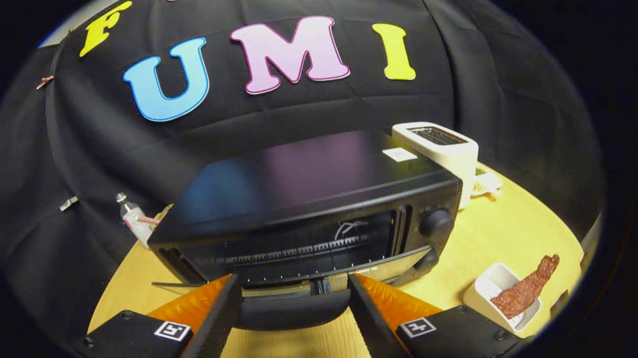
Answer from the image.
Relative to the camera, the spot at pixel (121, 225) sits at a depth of 22 in.
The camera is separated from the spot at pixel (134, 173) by 22 in.
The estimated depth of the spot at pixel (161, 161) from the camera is 23 in.
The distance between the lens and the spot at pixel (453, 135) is 15 in.
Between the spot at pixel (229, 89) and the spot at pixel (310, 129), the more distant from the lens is the spot at pixel (310, 129).
